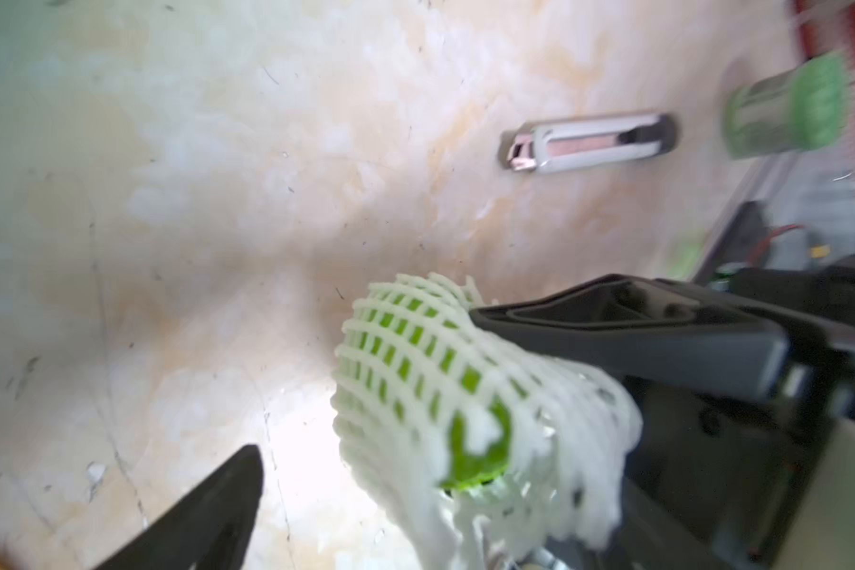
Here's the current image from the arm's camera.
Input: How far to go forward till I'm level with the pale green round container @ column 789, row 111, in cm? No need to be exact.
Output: 23 centimeters.
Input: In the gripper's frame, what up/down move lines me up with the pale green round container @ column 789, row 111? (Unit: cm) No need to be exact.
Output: Up 9 centimeters.
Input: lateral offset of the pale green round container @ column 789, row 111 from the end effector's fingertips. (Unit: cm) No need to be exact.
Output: Right 30 centimeters.
